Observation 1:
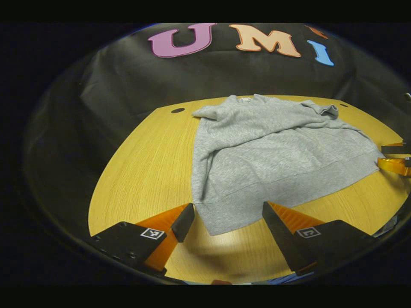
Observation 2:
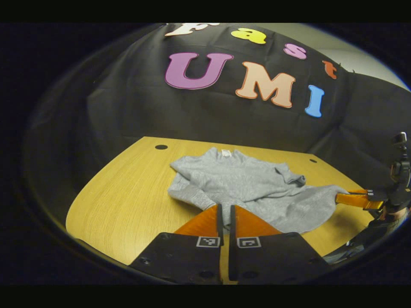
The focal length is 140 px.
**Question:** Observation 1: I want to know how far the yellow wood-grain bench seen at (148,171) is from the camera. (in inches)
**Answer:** approximately 9.1 inches

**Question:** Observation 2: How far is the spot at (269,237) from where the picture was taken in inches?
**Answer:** approximately 2.4 inches

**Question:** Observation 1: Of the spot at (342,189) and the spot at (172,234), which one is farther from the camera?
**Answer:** the spot at (342,189)

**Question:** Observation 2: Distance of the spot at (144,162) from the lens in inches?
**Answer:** approximately 16.8 inches

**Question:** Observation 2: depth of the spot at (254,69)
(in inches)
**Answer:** approximately 20.2 inches

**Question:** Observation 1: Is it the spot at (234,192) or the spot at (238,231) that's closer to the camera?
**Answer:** the spot at (238,231)

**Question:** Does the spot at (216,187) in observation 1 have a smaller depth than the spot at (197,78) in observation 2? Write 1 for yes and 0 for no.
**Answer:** 1

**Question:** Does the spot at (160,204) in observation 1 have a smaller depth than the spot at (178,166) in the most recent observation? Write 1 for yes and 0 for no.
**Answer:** 1

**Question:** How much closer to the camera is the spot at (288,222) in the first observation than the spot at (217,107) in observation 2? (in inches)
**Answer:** 20.9 inches

